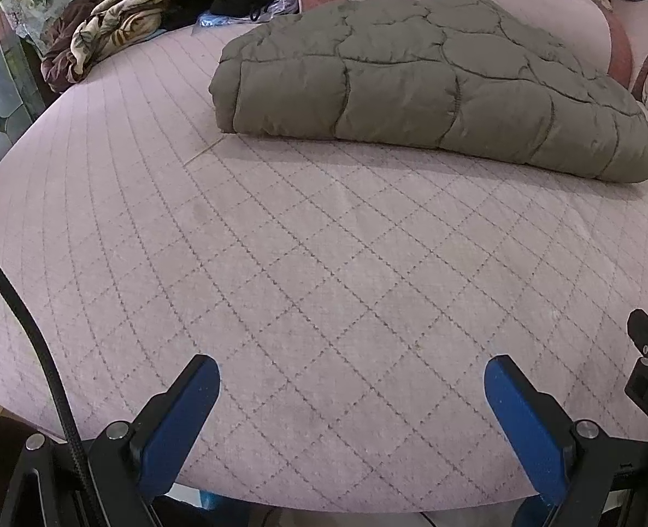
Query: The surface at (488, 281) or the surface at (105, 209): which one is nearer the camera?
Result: The surface at (488, 281).
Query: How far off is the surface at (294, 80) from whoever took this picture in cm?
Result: 25.4 cm.
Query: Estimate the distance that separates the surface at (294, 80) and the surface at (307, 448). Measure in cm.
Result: 26.9 cm.
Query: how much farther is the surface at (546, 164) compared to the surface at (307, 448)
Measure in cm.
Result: 10.6 cm.
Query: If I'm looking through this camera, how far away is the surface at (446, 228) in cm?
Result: 23.7 cm.
